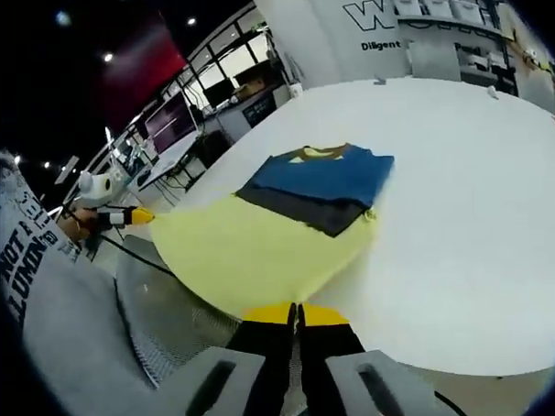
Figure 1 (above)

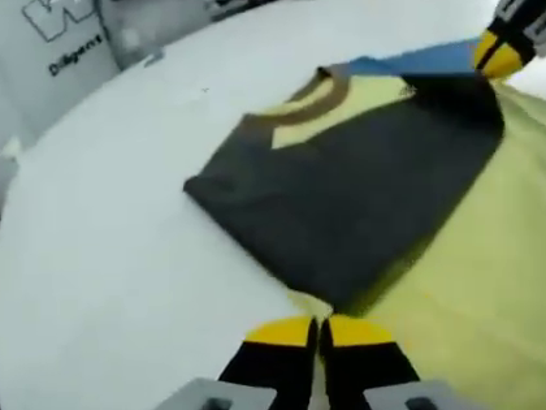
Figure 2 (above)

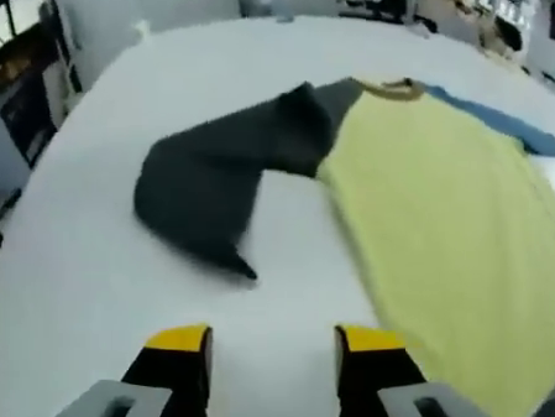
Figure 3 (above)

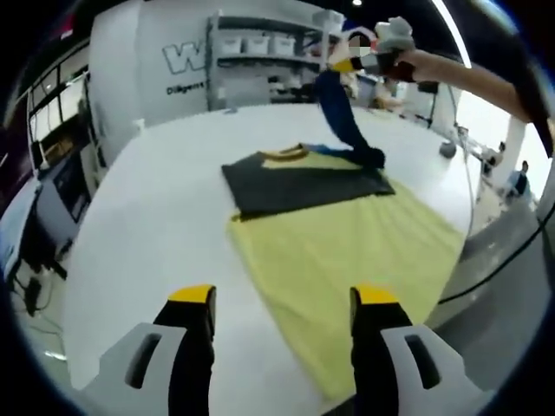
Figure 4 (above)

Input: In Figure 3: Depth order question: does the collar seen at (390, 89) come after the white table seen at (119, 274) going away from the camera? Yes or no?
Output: yes
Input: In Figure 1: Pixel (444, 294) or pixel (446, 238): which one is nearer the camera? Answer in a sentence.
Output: Pixel (444, 294) is in front.
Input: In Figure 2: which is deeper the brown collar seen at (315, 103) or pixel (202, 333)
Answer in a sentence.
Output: The brown collar seen at (315, 103) is the farther one.
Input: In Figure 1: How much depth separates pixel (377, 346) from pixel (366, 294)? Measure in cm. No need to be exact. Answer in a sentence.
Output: Pixel (366, 294) sits 3 cm further back.
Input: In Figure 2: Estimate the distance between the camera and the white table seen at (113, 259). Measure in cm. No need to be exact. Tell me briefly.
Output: 21 cm.
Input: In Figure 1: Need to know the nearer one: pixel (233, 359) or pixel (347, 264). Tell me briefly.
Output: Pixel (233, 359), by the look of it.
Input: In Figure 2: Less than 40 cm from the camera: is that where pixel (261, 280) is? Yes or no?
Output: yes
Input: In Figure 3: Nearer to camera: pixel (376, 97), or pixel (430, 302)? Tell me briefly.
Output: Looks like pixel (430, 302).
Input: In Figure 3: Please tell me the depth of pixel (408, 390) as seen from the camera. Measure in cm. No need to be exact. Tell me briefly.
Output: Depth: 6 cm.
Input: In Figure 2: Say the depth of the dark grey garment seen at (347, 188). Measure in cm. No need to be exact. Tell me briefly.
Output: 18 cm from the camera.
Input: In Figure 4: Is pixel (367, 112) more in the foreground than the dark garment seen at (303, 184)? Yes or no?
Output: no
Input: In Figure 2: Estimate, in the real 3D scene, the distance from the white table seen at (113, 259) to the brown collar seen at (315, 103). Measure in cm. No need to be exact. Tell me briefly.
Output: Estimated: 24 cm.
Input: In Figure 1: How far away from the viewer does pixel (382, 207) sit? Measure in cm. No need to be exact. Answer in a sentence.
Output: I'd say 16 cm.
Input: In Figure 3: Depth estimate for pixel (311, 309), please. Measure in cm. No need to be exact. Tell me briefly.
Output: 14 cm or so.
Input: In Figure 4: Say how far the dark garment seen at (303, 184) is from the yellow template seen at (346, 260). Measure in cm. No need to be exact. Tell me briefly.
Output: Straight line: 16 cm.
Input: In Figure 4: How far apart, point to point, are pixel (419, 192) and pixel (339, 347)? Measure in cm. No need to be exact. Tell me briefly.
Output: ~39 cm
